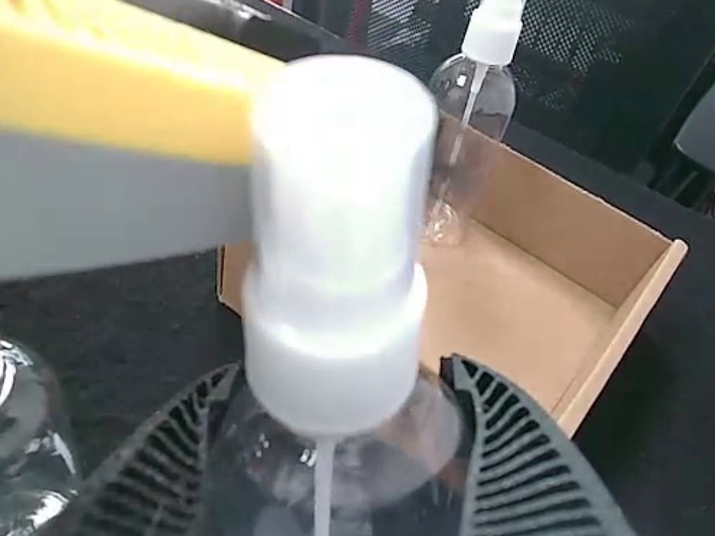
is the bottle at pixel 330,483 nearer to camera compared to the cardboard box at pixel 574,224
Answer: yes
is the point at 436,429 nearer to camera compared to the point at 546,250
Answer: yes
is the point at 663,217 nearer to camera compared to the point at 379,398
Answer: no
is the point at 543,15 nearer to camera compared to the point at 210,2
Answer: no
